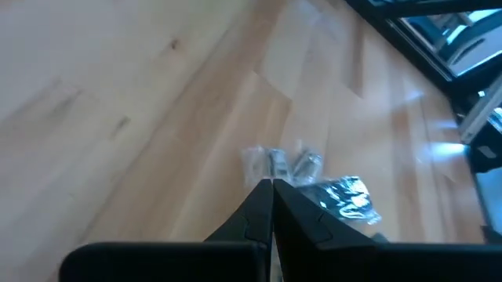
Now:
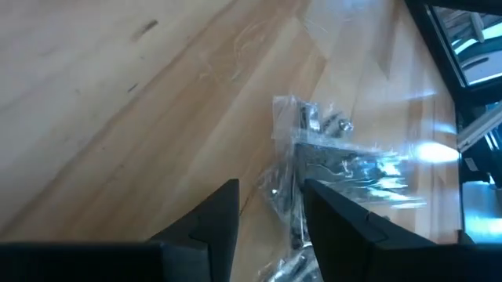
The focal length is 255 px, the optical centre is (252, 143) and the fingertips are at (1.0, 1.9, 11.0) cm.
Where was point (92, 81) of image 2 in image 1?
[80, 182]
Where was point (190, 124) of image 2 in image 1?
[168, 193]
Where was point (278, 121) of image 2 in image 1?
[248, 171]
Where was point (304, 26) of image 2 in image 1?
[264, 77]
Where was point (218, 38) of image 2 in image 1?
[183, 114]
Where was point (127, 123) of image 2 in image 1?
[113, 207]
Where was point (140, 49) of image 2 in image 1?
[117, 144]
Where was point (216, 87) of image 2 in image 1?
[187, 155]
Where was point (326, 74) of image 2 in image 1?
[293, 114]
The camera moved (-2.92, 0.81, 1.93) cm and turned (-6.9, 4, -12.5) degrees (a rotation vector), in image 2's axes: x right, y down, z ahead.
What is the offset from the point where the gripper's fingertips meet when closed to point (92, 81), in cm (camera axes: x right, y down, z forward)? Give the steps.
Match in image 1: (80, 182)
Lens distortion: small
Corrected for the turn = (80, 182) rotated by (6.9, -4, 12.5) degrees = (52, 111)
Shift in x = 52 - 92 = -40 px
Pixels from centre = 52 - 252 = -200 px
Depth = (focal length * move right - pixels from centre * move ahead) / shift = (255 * (-2.92) - (-200) * 1.93) / (-40) = (-744.6 - (-386)) / (-40) = -358.6 / (-40) = 9.0 cm
Right of the camera = (x - centre x) * depth / focal length = (92 - 252) * 9.0 / 255 = -5.6 cm
Down from the camera = (y - centre y) * depth / focal length = (81 - 143) * 9.0 / 255 = -2.2 cm
Offset = (right, down, depth) - fingertips = (-5.6, -2.2, 9.0) - (1.0, 1.9, 11.0) = (-6.6, -4.1, -2.0) cm
Between the fingers? no
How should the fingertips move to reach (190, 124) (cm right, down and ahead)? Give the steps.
Match in image 1: (168, 193)
Lens distortion: small
Corrected for the turn = (168, 193) rotated by (6.9, -4, 12.5) degrees = (143, 141)
Shift in x = 143 - 190 = -47 px
Pixels from centre = 143 - 252 = -109 px
Depth = (focal length * move right - pixels from centre * move ahead) / shift = (255 * (-2.92) - (-109) * 1.93) / (-47) = (-744.6 - (-210.37)) / (-47) = -534.23 / (-47) = 11.4 cm
Right of the camera = (x - centre x) * depth / focal length = (190 - 252) * 11.4 / 255 = -2.8 cm
Down from the camera = (y - centre y) * depth / focal length = (124 - 143) * 11.4 / 255 = -0.8 cm
Offset = (right, down, depth) - fingertips = (-2.8, -0.8, 11.4) - (1.0, 1.9, 11.0) = (-3.8, -2.7, 0.4) cm
Between the fingers? no
